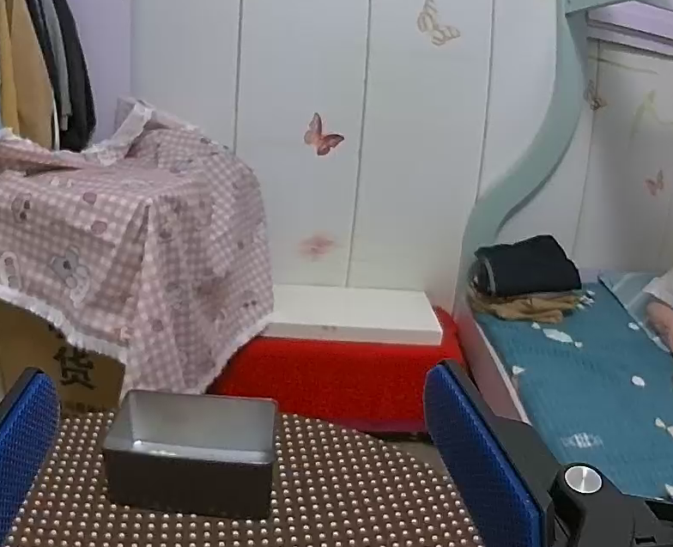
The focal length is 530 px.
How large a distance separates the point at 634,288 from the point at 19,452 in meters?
1.946

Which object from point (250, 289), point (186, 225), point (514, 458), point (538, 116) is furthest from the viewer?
point (538, 116)

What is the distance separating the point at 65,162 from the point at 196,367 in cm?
59.9

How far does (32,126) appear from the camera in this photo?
115.3cm

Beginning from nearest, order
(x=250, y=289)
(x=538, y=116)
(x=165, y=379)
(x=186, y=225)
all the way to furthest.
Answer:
(x=165, y=379)
(x=186, y=225)
(x=250, y=289)
(x=538, y=116)

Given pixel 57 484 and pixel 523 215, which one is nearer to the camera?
pixel 57 484

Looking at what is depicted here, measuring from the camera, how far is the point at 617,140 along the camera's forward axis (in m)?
1.638

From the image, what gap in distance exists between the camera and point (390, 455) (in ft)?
1.723

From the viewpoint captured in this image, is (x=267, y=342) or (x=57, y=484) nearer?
(x=57, y=484)

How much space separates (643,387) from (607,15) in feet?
3.794

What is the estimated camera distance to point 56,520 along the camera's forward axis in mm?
376

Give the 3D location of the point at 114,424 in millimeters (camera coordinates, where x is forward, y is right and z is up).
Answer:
(422, -189, -136)

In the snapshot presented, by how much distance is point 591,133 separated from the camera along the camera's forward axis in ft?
5.356

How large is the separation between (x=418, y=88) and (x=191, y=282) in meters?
0.961

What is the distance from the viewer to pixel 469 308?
1668mm

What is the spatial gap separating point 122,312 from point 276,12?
1067 millimetres

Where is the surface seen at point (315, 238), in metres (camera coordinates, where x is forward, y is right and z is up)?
(1.760, -0.069, 0.116)

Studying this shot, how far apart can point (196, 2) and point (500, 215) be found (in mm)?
1202

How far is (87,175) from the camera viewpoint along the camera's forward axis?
1.137 meters

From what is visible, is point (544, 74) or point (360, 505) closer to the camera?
point (360, 505)

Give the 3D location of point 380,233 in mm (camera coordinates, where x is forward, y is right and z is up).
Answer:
(1758, 148, 132)

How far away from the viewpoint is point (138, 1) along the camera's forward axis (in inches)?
57.45

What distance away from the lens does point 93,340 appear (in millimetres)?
943
